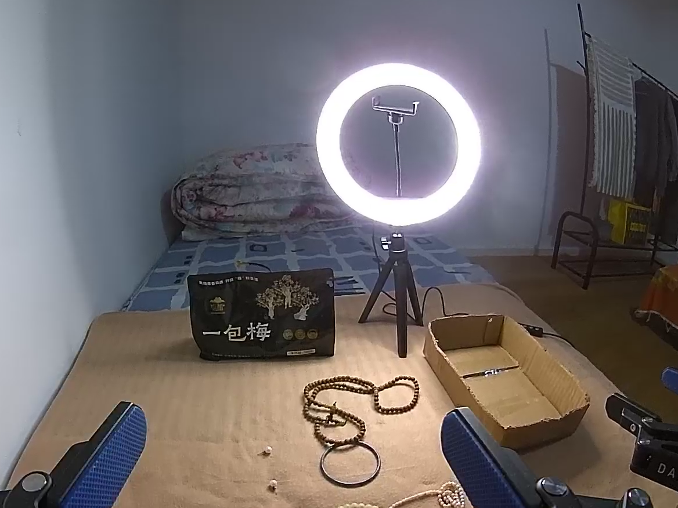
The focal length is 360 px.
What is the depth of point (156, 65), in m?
1.086
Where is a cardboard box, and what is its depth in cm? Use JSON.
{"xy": [493, 368], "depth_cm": 51.6}
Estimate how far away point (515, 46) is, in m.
1.370
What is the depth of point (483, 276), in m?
0.895
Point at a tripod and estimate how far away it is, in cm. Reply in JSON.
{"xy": [396, 265], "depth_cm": 58.4}
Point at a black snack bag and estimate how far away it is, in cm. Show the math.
Pixel: (245, 315)
Edge pixels: (190, 317), (334, 312)
Span in the image = sqrt((334 - 190)**2 + (317 - 312)**2) = 144 px
True span ~ 23.4 cm
Distance from the camera = focal length * true span / span in the image = 360 * 23.4 / 144 = 58.5 cm
